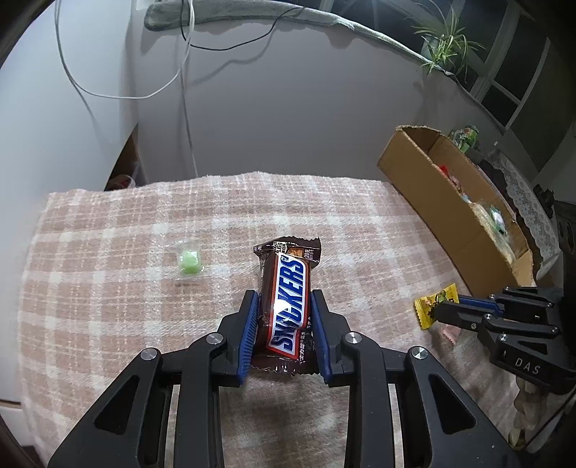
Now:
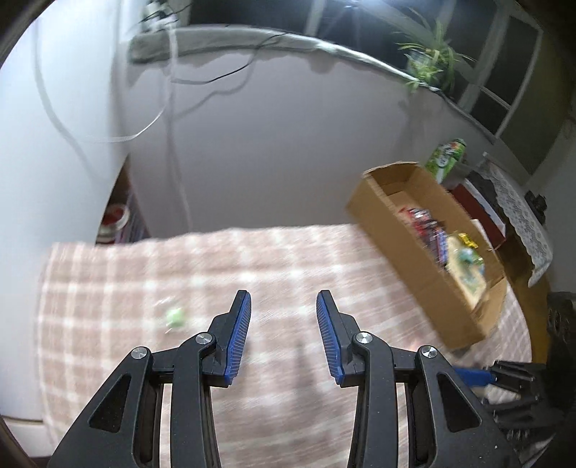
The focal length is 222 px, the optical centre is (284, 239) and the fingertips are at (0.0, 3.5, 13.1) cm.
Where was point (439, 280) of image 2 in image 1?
[482, 234]
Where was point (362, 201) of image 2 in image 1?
[395, 154]
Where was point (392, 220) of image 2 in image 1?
[431, 171]
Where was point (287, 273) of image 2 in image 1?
[324, 219]
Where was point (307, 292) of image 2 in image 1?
[349, 240]
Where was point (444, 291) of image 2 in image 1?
[487, 245]
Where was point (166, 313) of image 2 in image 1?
[178, 260]
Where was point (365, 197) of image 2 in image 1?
[399, 150]
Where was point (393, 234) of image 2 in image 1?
[431, 188]
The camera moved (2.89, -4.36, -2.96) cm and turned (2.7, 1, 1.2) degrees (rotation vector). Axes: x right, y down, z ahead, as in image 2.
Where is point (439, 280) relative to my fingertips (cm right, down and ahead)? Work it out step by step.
Same point in image 1: (482, 234)
Lens distortion: too large to triangulate
Depth by eye ≈ 19.1 cm
Right of the camera ≈ 16.6 cm
Down from the camera ≈ 4.4 cm
Offset = (right, down, depth) − fingertips = (16.6, 4.4, 19.1) − (0.0, 3.5, 13.1) = (16.6, 0.9, 6.0) cm
Would closing now pinch that exact spot? no
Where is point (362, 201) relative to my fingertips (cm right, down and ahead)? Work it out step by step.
Same point in image 1: (395, 154)
Lens distortion: too large to triangulate
Depth by eye ≈ 26.1 cm
Right of the camera ≈ 9.7 cm
Down from the camera ≈ -4.7 cm
Offset = (right, down, depth) − fingertips = (9.7, -4.7, 26.1) − (0.0, 3.5, 13.1) = (9.7, -8.2, 13.0) cm
Would closing now pinch that exact spot? no
